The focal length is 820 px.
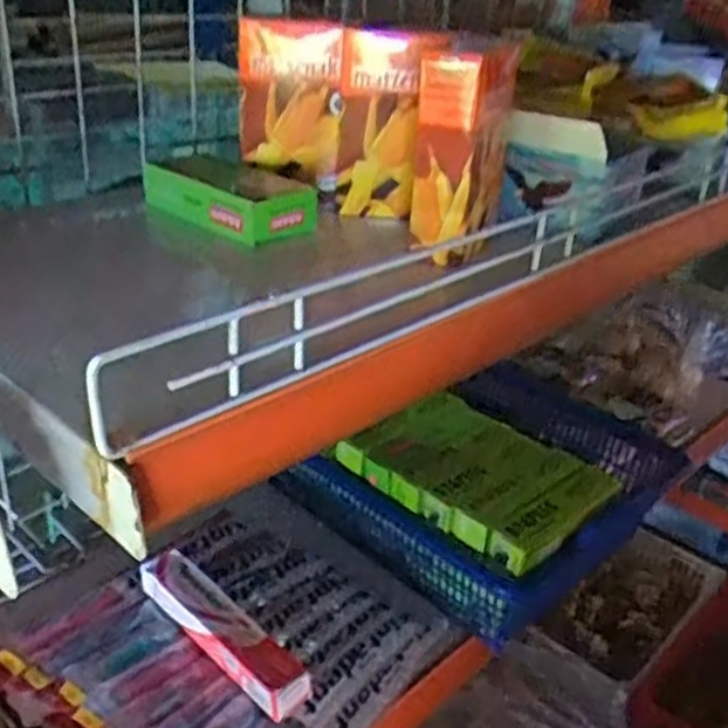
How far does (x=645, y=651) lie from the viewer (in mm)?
1537

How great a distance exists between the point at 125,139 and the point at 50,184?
77mm

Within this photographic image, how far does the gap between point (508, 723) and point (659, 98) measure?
0.941 m

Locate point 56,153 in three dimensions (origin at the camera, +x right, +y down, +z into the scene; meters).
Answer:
(-0.237, -0.162, 0.632)

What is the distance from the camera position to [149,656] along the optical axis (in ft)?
1.937

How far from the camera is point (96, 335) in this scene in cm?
68.1

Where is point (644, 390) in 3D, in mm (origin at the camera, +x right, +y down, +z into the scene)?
(321, 30, 938)

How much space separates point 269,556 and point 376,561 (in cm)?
9.0

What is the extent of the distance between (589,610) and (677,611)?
184 mm

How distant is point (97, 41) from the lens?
64.0cm

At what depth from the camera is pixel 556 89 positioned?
64.3 cm

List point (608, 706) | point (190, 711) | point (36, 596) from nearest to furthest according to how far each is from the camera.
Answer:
1. point (190, 711)
2. point (36, 596)
3. point (608, 706)

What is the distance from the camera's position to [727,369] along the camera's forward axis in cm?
122.7

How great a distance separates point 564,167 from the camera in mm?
556

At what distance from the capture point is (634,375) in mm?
938

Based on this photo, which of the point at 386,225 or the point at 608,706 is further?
the point at 608,706

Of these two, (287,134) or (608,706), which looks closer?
(287,134)

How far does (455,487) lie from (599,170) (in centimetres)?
25.5

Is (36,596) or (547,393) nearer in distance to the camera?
(36,596)

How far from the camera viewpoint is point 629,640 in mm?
1549

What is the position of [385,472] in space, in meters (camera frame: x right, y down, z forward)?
(0.017, 0.084, 0.637)

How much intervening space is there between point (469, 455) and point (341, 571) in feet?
0.471

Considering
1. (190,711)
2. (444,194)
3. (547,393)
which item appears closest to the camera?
(444,194)
